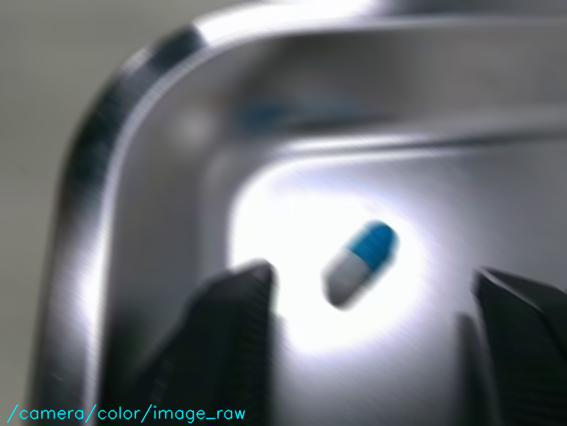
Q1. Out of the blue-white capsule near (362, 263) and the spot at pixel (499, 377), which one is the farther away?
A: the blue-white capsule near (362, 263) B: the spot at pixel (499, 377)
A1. A

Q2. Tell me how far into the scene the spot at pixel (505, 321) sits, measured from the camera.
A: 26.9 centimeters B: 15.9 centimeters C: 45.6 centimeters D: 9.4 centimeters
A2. D

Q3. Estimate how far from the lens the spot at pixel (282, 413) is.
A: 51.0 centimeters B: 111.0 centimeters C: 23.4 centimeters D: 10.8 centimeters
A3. D

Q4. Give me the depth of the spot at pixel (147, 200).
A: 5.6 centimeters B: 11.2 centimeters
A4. B

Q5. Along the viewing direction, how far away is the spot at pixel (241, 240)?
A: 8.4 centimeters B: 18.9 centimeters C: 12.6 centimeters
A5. C

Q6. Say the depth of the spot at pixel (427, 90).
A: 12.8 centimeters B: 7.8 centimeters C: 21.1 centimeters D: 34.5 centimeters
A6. A

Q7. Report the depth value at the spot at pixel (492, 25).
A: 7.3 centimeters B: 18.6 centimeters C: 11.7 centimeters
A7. C

